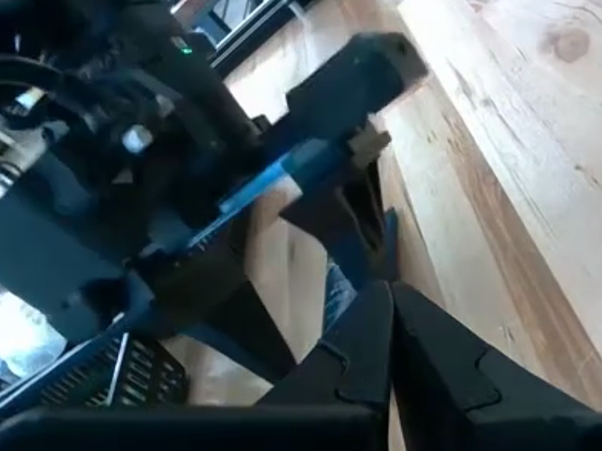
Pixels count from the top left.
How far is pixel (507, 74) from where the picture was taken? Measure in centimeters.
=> around 26.8 centimetres
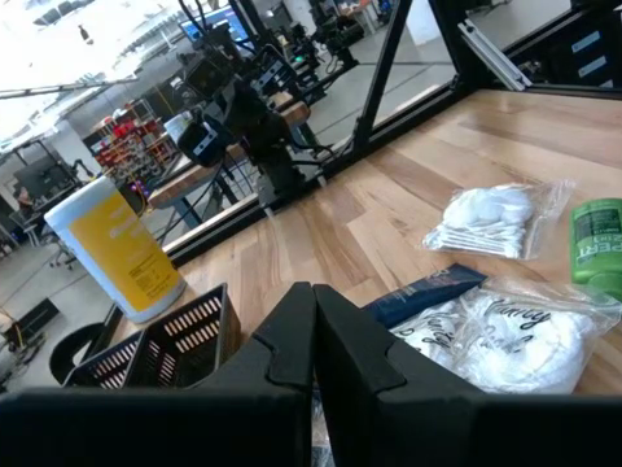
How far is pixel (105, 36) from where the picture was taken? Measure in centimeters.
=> around 414.8 centimetres
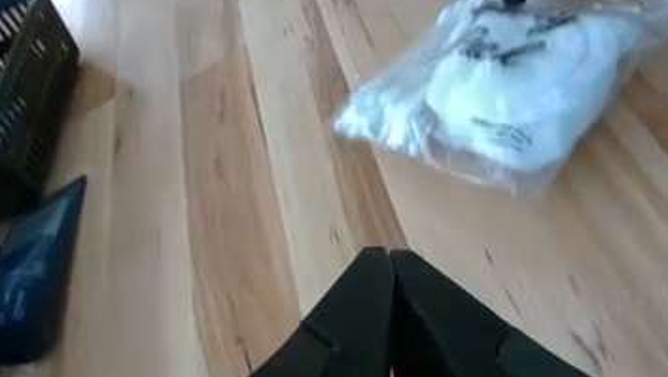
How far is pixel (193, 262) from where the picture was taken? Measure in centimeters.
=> around 25.8 centimetres
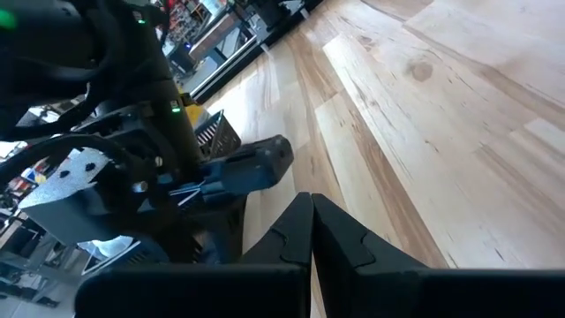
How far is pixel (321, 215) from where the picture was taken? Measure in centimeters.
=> around 8.4 centimetres
